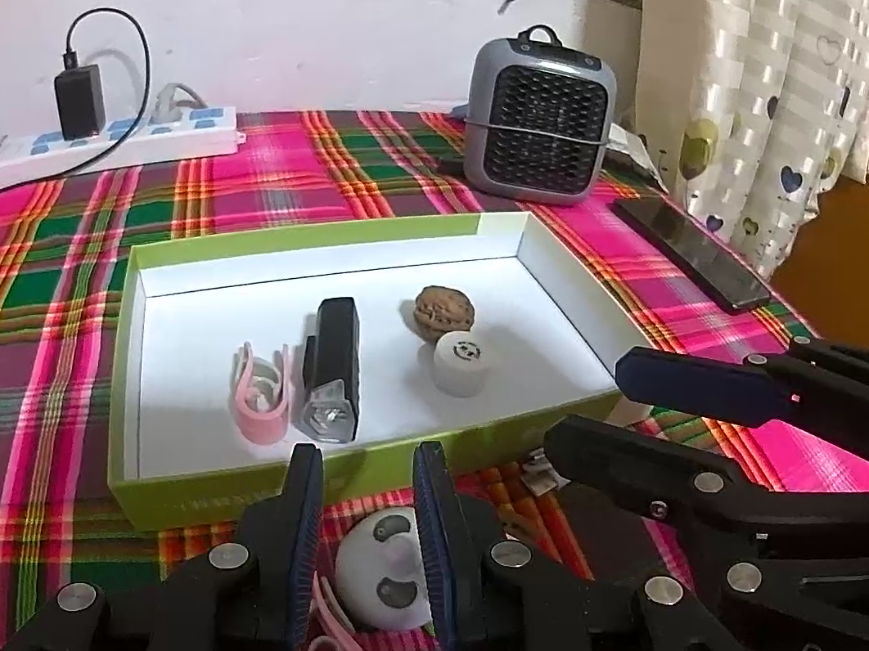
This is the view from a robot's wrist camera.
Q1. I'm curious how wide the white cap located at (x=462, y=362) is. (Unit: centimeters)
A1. 2.6 cm

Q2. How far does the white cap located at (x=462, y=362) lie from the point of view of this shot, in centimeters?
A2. 22.5 cm

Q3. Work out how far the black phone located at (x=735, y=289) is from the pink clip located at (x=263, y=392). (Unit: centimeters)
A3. 36.3 cm

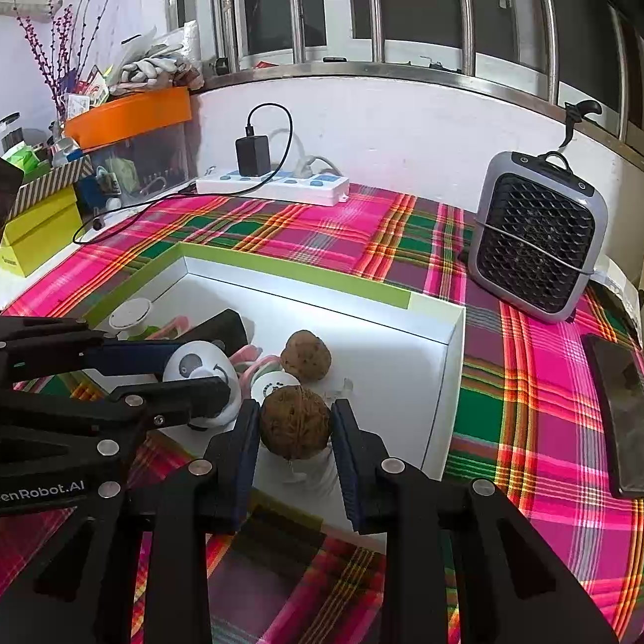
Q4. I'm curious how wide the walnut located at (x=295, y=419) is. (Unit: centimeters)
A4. 2.6 cm

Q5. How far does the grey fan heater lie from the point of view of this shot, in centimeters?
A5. 16.8 cm

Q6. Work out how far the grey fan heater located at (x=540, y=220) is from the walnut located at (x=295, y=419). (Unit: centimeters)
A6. 23.6 cm

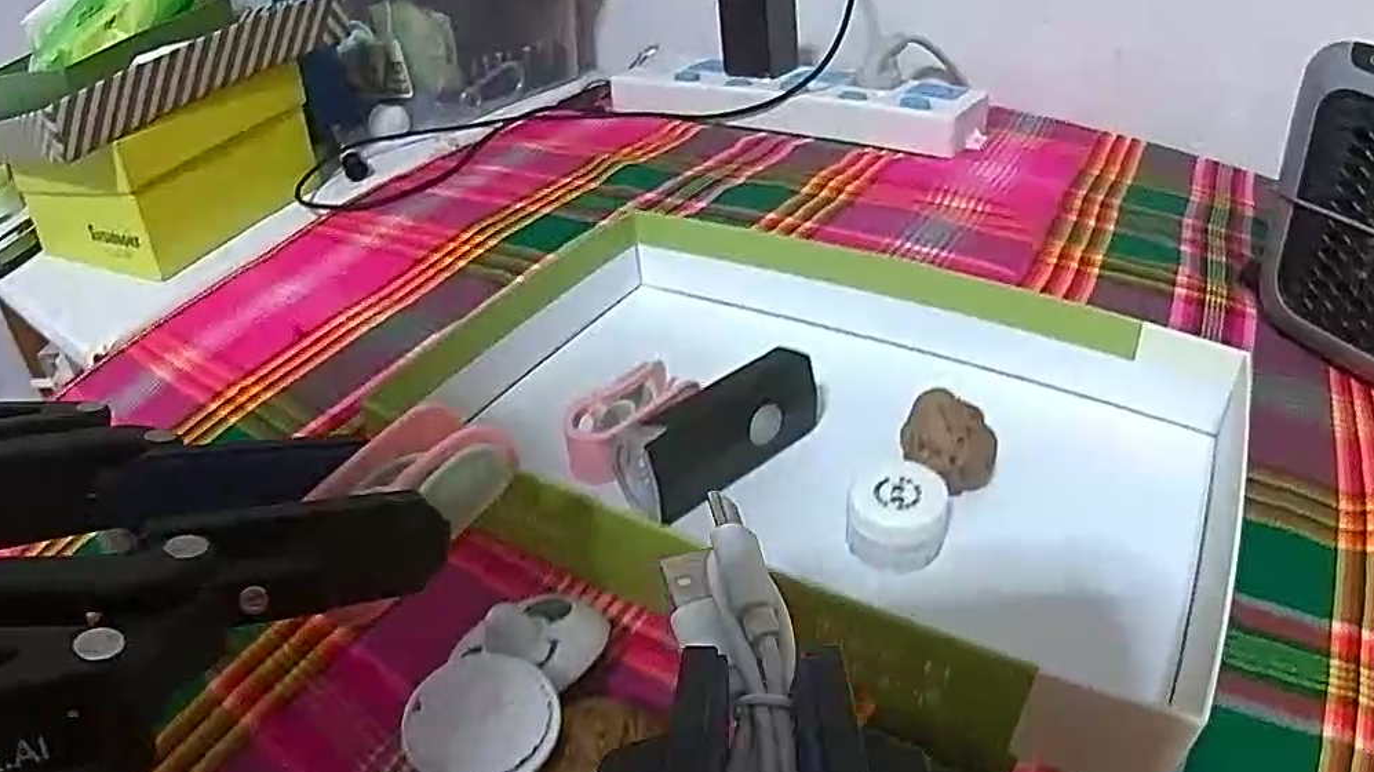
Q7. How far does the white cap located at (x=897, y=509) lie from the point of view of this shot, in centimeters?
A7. 22.0 cm

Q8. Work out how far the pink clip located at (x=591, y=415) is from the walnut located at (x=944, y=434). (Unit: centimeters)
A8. 10.8 cm

